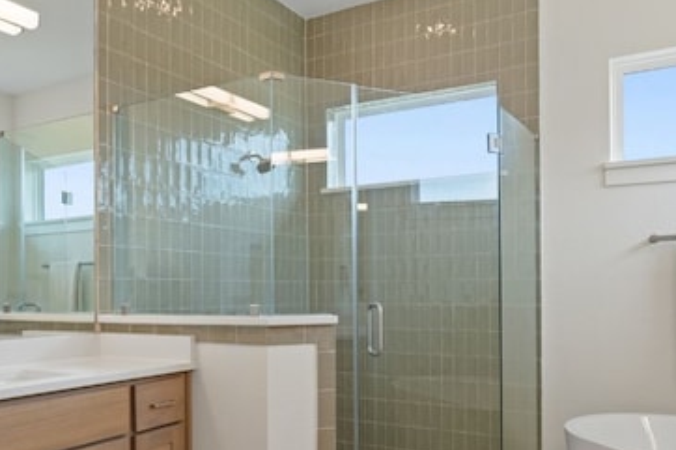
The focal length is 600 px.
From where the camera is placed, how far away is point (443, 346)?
2.74 meters

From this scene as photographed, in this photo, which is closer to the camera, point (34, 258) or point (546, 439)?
point (34, 258)

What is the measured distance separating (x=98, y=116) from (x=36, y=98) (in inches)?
9.9

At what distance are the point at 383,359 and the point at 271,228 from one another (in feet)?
2.64

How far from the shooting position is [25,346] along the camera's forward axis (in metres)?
2.28

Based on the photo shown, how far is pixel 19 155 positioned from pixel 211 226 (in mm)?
818

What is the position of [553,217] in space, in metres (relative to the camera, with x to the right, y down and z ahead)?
(1.11, -0.03, 3.02)

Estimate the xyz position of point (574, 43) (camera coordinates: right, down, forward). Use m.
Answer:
(1.20, -0.91, 3.07)

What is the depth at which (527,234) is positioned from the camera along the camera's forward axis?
298 cm

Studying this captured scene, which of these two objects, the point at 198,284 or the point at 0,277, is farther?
the point at 198,284

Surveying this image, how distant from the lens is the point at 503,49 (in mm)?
3280

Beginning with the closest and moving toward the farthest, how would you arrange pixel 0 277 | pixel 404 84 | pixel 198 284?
pixel 0 277 < pixel 198 284 < pixel 404 84

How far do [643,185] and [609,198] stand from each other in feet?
0.52

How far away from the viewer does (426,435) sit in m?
2.77

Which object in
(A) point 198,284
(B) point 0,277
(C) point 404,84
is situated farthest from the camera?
(C) point 404,84

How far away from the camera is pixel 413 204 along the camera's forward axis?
2.78 m

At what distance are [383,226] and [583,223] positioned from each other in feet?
3.45

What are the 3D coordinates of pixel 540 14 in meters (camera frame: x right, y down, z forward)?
(1.06, -1.09, 3.18)

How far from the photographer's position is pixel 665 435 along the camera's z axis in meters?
2.44

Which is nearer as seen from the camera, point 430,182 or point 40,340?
point 40,340

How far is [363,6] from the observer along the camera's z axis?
12.4 feet

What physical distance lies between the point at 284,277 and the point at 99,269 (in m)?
0.79

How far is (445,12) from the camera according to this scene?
3.48 meters
